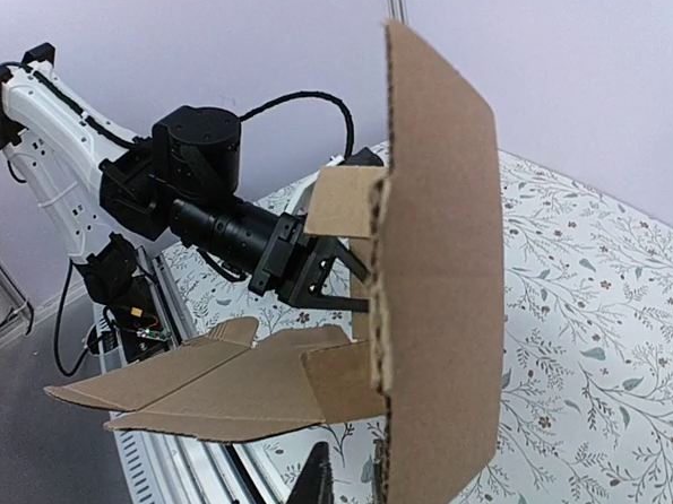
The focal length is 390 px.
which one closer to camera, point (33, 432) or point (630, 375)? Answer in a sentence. Of point (33, 432) and point (630, 375), the one in front from the camera's view is point (630, 375).
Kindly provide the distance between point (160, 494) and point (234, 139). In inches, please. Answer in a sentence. The distance from point (160, 494) to point (234, 139) is 14.7in.
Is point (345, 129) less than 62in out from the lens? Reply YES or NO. YES
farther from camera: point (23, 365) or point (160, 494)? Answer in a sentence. Between point (23, 365) and point (160, 494), the one lying at greater depth is point (23, 365).
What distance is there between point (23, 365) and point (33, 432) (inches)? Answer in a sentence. The Euclidean distance from point (23, 365) to point (33, 432) measures 6.8in.
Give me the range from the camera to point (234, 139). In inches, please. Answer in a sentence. The camera sees point (234, 139) at a depth of 10.5in.
